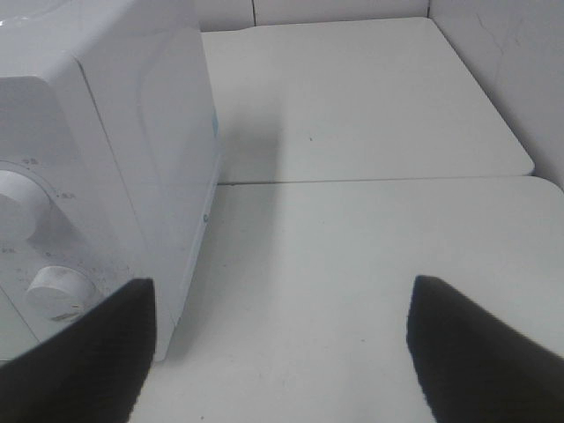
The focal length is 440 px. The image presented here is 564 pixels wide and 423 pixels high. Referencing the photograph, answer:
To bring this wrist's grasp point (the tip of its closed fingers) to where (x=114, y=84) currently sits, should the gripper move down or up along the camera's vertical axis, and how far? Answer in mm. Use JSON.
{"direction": "up", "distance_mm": 96}

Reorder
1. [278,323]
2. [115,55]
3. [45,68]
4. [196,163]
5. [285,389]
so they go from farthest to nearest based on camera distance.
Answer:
1. [196,163]
2. [278,323]
3. [285,389]
4. [115,55]
5. [45,68]

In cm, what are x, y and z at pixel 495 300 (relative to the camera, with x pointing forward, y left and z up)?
(39.6, -19.1, -9.5)

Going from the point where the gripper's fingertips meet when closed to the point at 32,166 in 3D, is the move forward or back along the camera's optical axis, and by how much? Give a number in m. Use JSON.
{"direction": "forward", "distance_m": 0.112}

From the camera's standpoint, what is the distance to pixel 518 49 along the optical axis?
591 millimetres

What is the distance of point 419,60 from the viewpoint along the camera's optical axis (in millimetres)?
835

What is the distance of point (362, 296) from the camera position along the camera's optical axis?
16.01 inches

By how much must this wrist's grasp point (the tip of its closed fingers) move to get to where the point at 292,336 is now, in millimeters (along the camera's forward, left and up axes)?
(256, -9, -90)

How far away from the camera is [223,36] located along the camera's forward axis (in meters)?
1.001

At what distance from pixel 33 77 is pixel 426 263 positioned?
36.6 cm

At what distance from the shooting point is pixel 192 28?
43.2 cm

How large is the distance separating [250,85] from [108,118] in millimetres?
555

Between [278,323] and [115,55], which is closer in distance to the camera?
[115,55]

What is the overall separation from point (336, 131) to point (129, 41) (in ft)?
1.324

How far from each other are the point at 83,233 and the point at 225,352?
16.8 centimetres

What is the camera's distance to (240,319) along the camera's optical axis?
39.3 cm

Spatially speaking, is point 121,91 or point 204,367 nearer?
point 121,91

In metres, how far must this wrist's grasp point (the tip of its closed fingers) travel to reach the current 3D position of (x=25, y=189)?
0.178

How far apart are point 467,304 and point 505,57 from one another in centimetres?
63.7

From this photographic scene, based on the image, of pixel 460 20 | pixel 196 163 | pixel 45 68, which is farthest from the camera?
pixel 460 20

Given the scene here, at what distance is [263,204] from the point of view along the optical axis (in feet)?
1.711

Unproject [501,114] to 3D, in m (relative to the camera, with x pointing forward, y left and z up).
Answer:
(0.646, -0.320, 0.117)

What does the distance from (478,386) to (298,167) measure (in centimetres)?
49.6

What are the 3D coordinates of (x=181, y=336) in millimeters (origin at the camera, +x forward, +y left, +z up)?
(382, 86, -122)

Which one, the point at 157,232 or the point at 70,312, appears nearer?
the point at 70,312

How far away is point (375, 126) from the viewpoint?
649 mm

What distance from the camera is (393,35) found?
3.092 feet
